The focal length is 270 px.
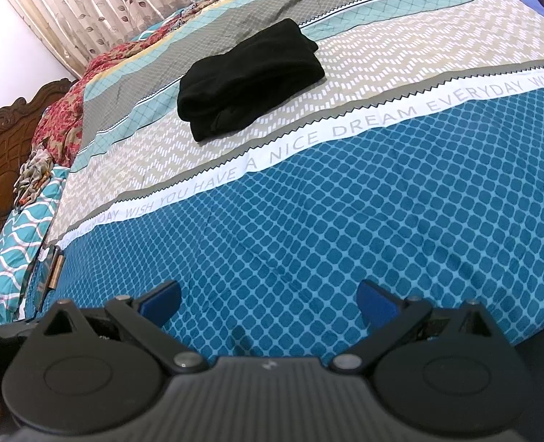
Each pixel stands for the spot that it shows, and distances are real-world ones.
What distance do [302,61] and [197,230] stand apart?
0.262 metres

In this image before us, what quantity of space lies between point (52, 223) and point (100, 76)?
24.67 inches

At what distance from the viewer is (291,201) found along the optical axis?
0.254 m

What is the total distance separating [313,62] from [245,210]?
228 mm

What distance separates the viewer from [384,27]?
373mm

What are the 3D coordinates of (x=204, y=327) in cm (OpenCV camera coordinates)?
(-6.0, 9.6, 22.5)

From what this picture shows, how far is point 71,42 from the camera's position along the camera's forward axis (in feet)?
3.399

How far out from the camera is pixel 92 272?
1.173 ft

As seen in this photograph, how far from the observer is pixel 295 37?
0.330 metres

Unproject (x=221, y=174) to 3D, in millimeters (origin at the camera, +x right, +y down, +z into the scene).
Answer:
(-66, -61, 346)

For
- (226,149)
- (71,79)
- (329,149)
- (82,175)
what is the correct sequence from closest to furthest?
(329,149) → (226,149) → (82,175) → (71,79)

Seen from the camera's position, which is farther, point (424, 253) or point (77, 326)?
point (424, 253)

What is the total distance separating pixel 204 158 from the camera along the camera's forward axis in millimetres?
394

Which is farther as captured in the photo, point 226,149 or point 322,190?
point 226,149

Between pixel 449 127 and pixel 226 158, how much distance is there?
0.279m

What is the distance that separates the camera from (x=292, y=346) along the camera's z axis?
7.23 inches

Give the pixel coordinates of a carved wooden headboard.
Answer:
[10,130]

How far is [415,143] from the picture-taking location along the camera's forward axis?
216 millimetres

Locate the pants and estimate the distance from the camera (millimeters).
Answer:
(248, 80), 335 millimeters
